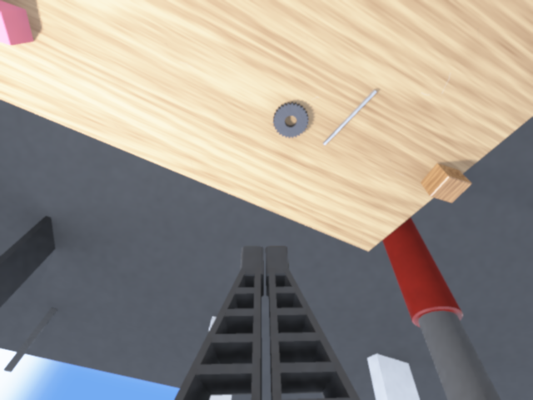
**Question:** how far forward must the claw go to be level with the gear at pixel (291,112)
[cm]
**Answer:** 19.8 cm

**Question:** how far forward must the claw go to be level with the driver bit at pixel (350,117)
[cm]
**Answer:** 19.5 cm

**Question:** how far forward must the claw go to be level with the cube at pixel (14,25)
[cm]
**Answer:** 21.8 cm

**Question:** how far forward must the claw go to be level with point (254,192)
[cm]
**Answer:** 20.3 cm

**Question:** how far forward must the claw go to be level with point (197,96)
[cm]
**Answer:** 21.6 cm

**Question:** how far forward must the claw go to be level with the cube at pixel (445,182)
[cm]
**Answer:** 15.4 cm

